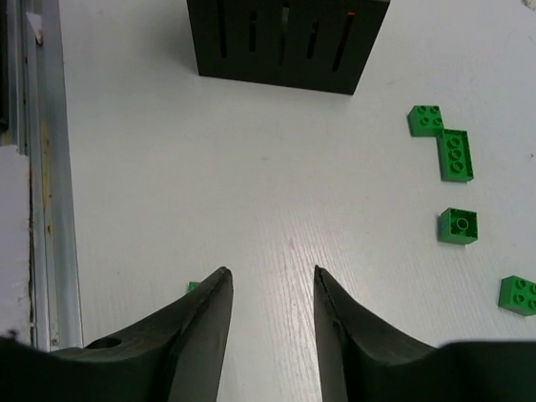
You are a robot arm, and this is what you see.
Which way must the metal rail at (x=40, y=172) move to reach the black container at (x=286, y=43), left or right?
Right.
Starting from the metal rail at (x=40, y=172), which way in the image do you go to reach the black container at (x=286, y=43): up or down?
Up.
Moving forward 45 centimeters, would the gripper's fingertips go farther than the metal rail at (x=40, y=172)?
Yes.
